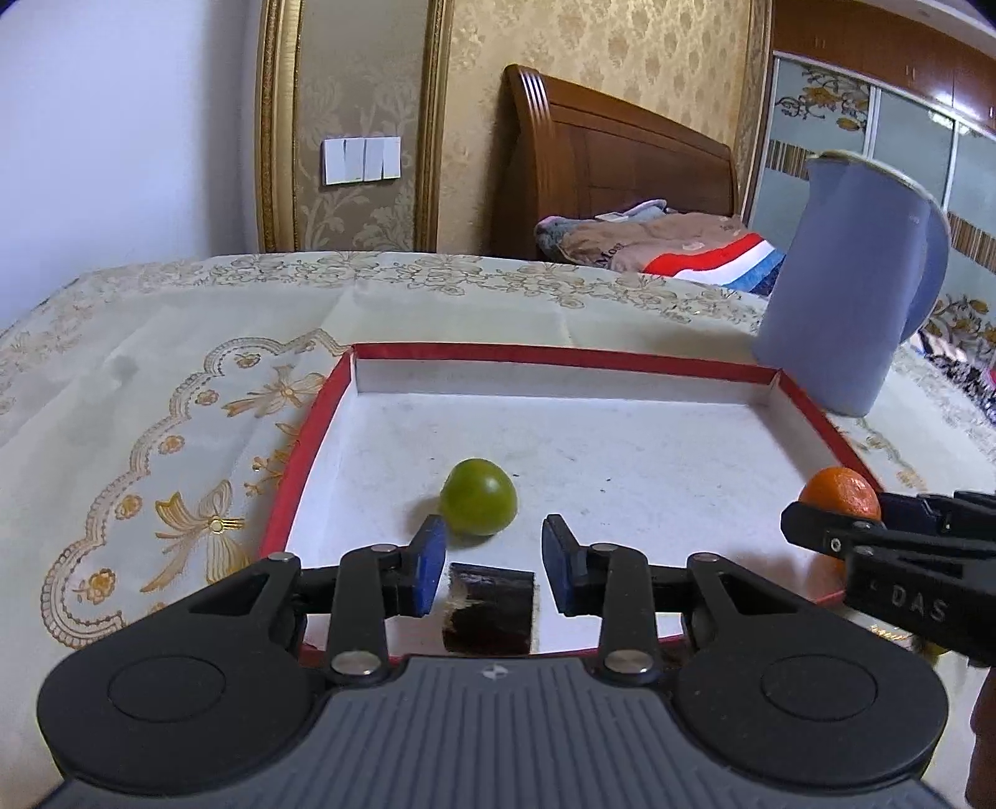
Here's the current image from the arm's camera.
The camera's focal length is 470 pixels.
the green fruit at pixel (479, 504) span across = 3.4 centimetres
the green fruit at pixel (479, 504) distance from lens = 19.7 centimetres
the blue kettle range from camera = 30.2 centimetres
